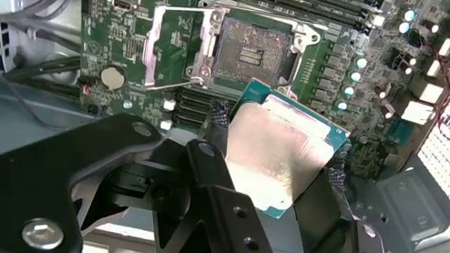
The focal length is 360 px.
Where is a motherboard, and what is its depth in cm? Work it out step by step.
Pixel: (338, 35)
Opposite edges: (82, 70), (444, 70)
Size in the image = 444 - 82 = 362 px
True size ≈ 31.1 cm
Distance from the camera = focal length · true size / size in the image = 360 · 31.1 / 362 = 30.9 cm
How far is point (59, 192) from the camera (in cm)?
7.0
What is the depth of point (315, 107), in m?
0.329
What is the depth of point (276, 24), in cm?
29.3
